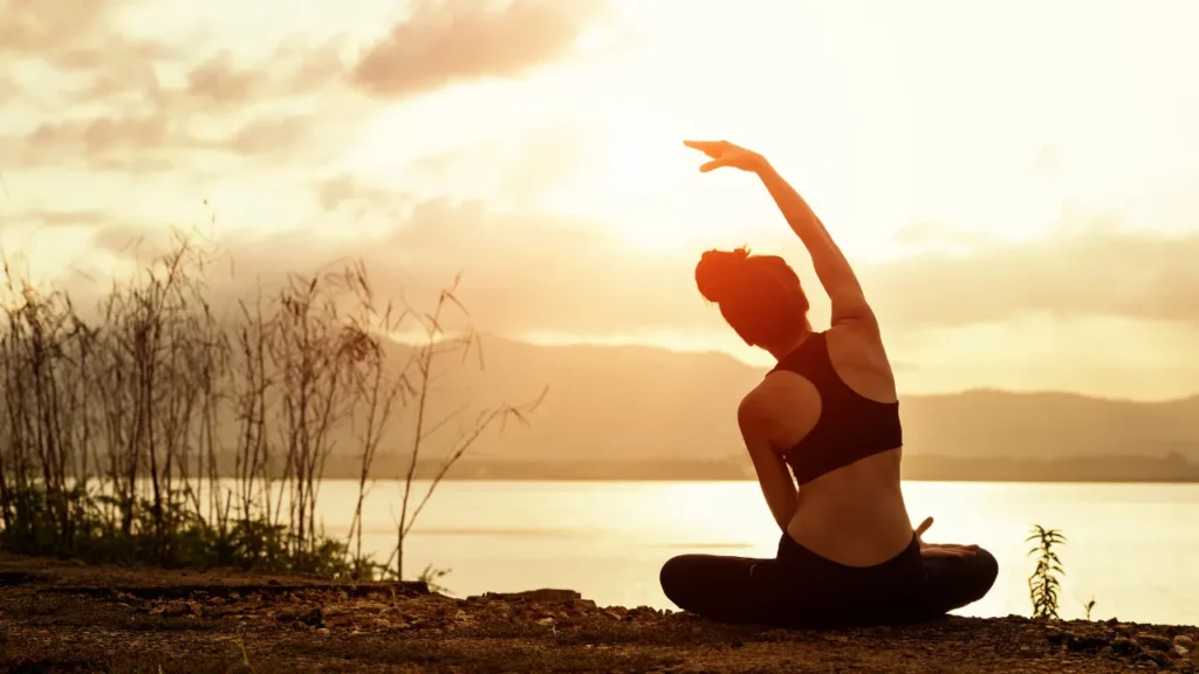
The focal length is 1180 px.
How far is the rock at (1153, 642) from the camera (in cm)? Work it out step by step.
Endpoints: (1134, 638), (1172, 644)
Real span ≈ 10.8 cm
Span in pixels = √((1172 - 1134)² + (644 - 638)²) = 38 px
Distance from the camera = focal length · real span / span in pixels = 1180 · 10.8 / 38 = 335.4 cm
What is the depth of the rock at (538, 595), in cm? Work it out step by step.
Endpoints: (484, 595), (581, 595)
Real span ≈ 39.1 cm
Span in pixels = 581 - 484 = 97 px
Distance from the camera = focal length · real span / span in pixels = 1180 · 39.1 / 97 = 475.6 cm
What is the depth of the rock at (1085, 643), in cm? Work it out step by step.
Endpoints: (1066, 642), (1109, 644)
Real span ≈ 12.0 cm
Span in pixels = √((1109 - 1066)² + (644 - 642)²) = 43 px
Distance from the camera = focal length · real span / span in pixels = 1180 · 12.0 / 43 = 329.3 cm
